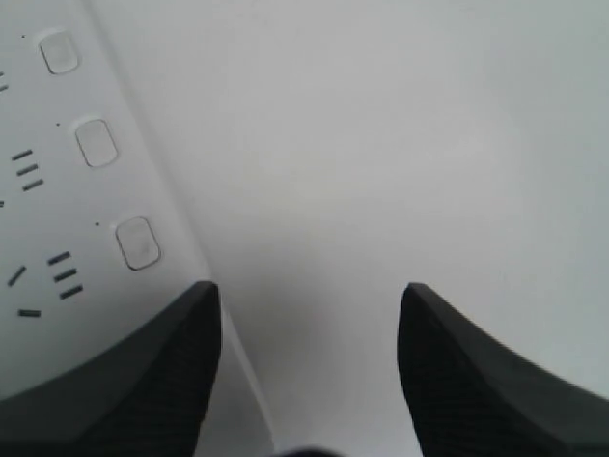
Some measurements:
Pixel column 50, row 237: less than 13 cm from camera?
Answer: nope
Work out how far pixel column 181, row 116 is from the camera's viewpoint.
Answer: 20.6 cm
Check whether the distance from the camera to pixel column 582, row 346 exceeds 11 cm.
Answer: yep
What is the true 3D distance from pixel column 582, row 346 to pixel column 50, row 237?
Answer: 20.3 cm
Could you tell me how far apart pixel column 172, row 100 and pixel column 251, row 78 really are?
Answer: 3.6 cm
